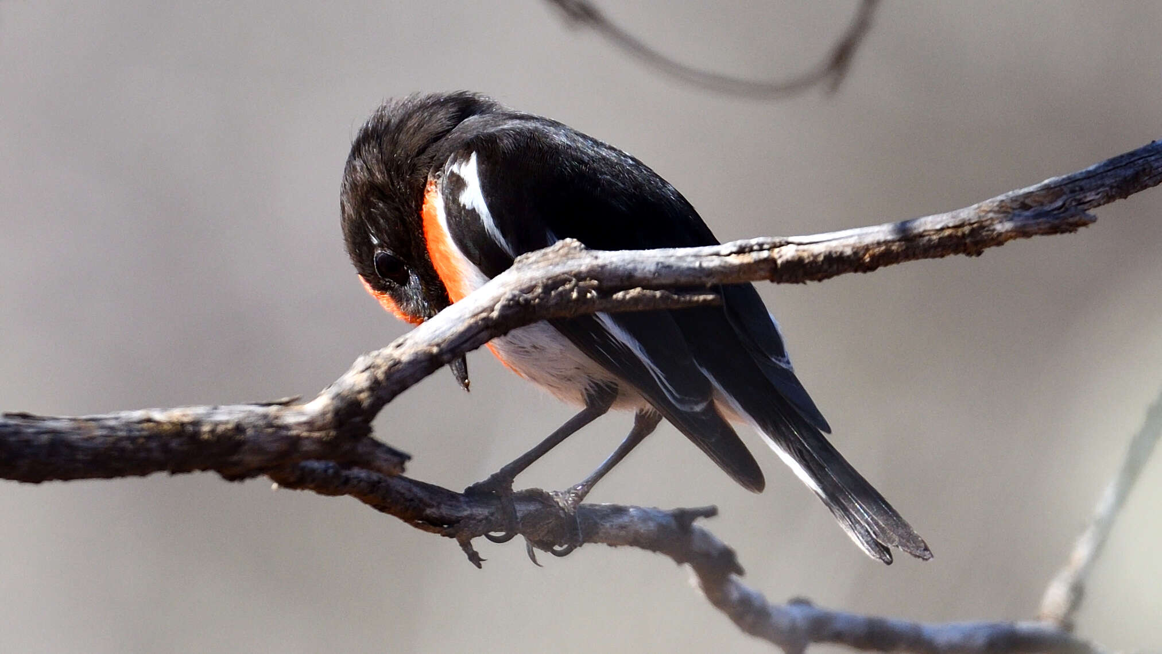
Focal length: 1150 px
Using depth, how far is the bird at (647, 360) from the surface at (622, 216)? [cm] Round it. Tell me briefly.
2 centimetres or so.

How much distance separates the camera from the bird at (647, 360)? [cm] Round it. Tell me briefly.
About 14 centimetres.

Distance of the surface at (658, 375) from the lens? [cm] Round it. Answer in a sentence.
The depth is 14 centimetres.

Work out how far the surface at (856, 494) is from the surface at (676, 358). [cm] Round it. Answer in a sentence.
They're about 3 centimetres apart.

